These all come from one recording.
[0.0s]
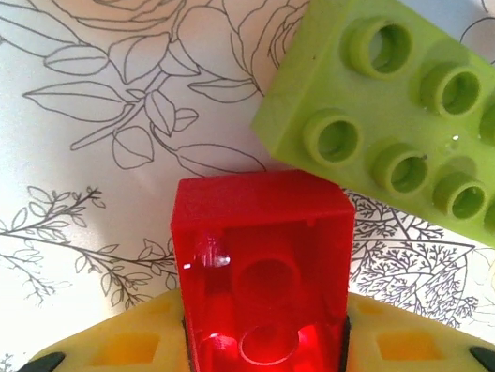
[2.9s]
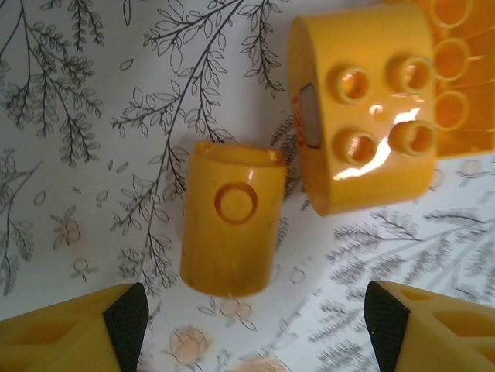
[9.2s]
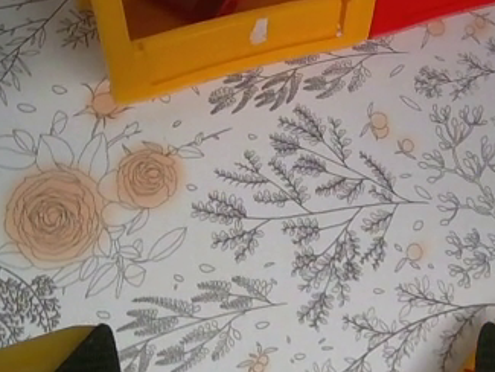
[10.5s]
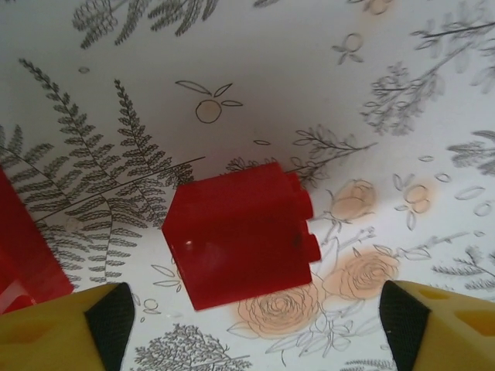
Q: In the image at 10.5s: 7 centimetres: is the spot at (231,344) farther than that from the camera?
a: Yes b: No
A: a
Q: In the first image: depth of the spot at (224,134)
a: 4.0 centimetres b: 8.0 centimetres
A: b
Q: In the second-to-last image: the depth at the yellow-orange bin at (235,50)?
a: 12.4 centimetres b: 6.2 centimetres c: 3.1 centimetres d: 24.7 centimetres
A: d
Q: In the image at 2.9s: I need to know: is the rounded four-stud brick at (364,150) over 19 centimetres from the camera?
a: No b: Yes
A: a
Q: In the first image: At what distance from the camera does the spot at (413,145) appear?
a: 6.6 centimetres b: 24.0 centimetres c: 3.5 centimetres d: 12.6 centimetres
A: a
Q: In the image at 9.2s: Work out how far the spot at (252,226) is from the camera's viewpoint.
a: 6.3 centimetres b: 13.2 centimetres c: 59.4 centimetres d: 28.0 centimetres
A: d
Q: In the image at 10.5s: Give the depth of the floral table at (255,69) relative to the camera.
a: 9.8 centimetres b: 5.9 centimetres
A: a
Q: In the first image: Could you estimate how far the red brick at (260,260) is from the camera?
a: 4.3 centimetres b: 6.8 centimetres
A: b
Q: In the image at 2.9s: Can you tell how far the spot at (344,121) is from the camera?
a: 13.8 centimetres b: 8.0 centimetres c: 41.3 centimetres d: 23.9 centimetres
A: b
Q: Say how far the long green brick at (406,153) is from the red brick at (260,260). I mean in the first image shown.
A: 3.3 centimetres
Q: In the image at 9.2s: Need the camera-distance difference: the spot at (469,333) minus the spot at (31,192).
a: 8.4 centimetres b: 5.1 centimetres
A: b
